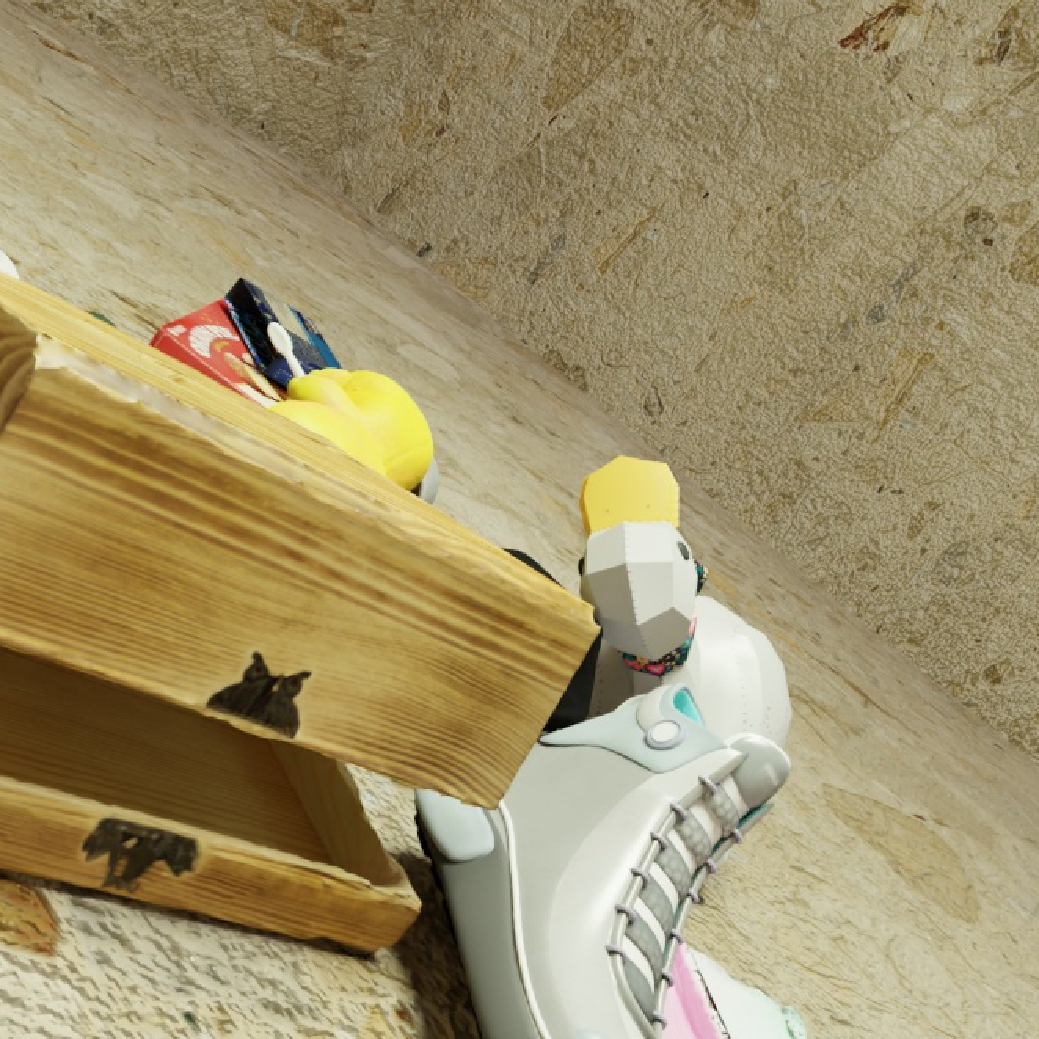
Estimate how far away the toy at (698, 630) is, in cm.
91.5
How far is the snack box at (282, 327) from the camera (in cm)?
114.2
